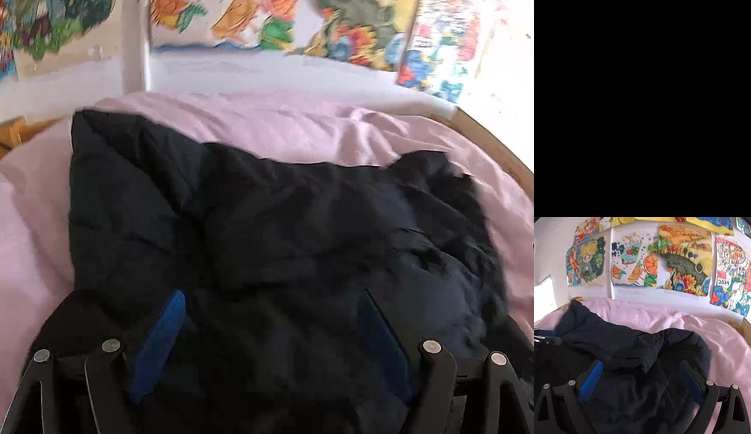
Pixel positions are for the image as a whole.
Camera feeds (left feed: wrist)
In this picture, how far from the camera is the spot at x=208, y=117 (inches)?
13
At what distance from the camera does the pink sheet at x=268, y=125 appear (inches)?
14
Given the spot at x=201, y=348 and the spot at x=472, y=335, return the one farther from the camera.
spot at x=472, y=335
